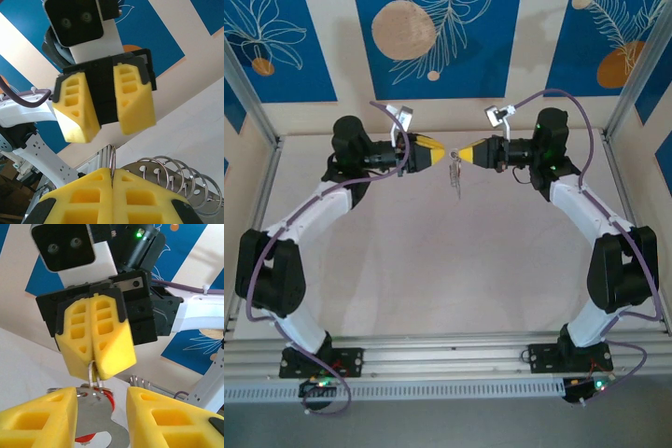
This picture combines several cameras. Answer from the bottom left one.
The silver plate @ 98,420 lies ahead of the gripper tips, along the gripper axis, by 1.6 centimeters.
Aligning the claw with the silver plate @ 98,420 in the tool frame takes 0.2 centimeters left and 3.5 centimeters down.
